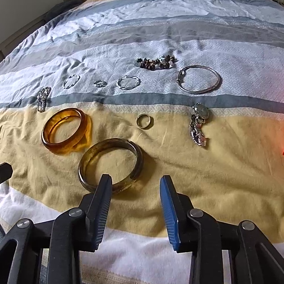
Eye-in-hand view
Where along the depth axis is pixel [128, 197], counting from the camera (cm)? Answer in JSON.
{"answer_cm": 17}
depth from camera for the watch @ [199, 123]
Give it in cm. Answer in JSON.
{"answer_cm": 21}
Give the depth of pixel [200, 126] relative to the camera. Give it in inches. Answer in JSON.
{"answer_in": 8}
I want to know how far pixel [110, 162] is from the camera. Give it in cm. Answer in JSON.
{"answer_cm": 20}
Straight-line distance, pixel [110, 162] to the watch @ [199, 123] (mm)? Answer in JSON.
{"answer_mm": 116}
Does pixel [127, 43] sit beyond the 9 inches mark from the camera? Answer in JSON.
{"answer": true}
